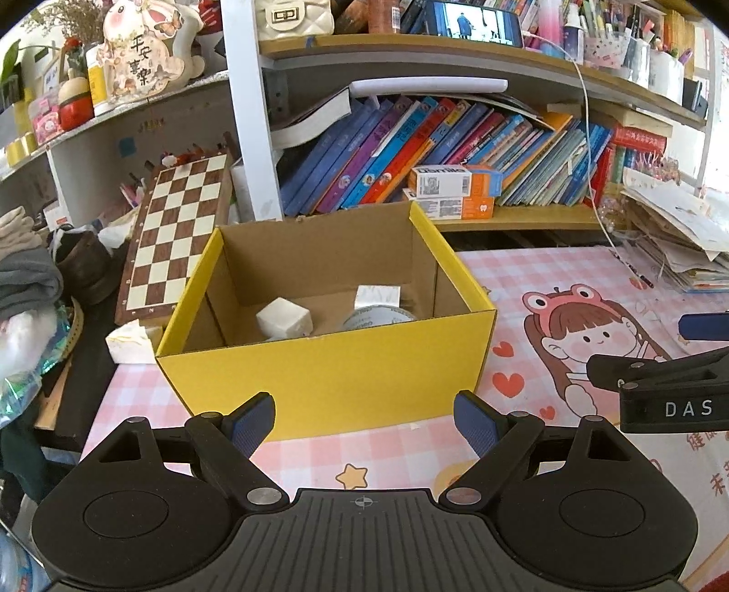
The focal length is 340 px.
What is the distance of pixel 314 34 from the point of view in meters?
0.318

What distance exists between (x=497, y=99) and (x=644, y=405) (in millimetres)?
561

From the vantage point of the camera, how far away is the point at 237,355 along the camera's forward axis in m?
0.209

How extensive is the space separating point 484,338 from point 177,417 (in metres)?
0.296

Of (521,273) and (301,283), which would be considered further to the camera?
(521,273)

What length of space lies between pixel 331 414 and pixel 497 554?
23.0 centimetres

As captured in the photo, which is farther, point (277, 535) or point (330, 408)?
point (330, 408)

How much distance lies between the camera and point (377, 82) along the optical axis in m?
0.343

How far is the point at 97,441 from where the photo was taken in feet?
0.866

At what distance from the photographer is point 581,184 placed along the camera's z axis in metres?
0.552

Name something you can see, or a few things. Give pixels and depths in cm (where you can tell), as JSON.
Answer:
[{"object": "chessboard", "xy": [178, 237], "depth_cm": 40.3}, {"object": "white cube", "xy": [285, 317], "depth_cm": 36.2}, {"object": "tissue pack", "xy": [130, 342], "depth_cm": 34.0}, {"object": "yellow cardboard box", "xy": [328, 378], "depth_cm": 23.5}, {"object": "small white box", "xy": [377, 296]}]

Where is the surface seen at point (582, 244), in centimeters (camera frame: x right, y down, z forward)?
(46.6, -15.1, 61.1)

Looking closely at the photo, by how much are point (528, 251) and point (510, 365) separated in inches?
10.62

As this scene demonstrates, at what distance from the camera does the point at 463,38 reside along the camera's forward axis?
0.355 metres

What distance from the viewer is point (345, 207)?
1.789ft

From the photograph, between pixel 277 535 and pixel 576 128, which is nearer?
pixel 277 535

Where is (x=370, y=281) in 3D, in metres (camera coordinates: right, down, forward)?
(0.006, -0.043, 0.442)

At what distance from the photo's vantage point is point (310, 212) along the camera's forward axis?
21.47 inches
